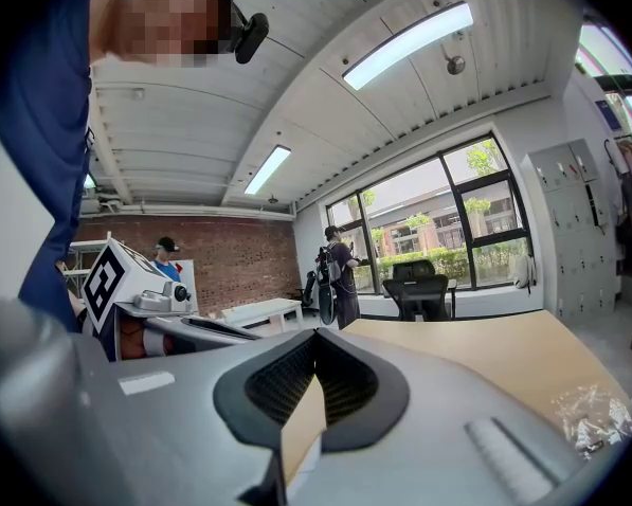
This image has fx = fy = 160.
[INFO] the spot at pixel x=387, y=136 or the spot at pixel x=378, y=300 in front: The spot at pixel x=387, y=136.
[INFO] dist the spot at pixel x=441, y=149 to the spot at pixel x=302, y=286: 4.11 m.
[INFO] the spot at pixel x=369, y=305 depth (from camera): 2.74 m.
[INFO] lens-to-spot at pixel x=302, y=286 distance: 4.13 m.
